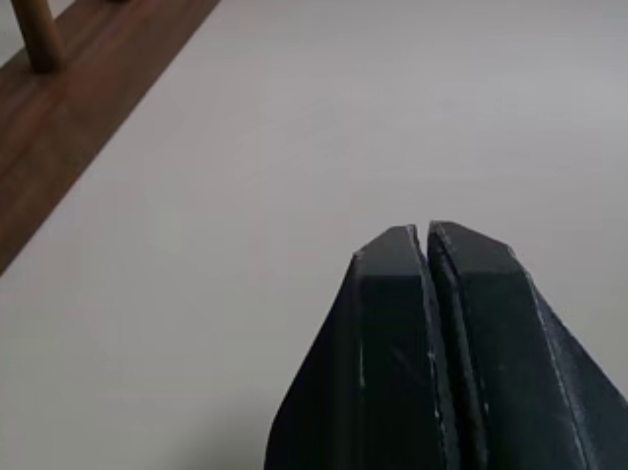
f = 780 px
<question>In this picture, how far from the camera is the surface at (459, 197)?</question>
<answer>approx. 17.5 centimeters</answer>
<question>Using depth, how far is the surface at (154, 140) from the surface at (601, 380)?</question>
<answer>approx. 14.9 centimeters</answer>
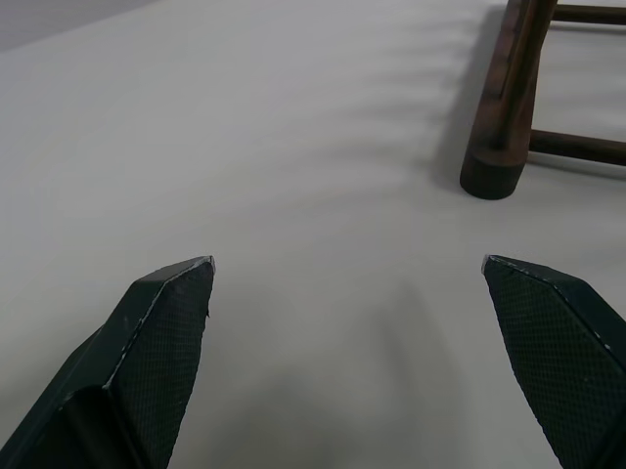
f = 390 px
<question>In this picture, how far from the camera is the surface at (615, 172)?</question>
<answer>approx. 17.4 centimeters</answer>
<question>Using depth, how far is the surface at (506, 138) from the surface at (358, 444)?</question>
<answer>approx. 13.3 centimeters</answer>
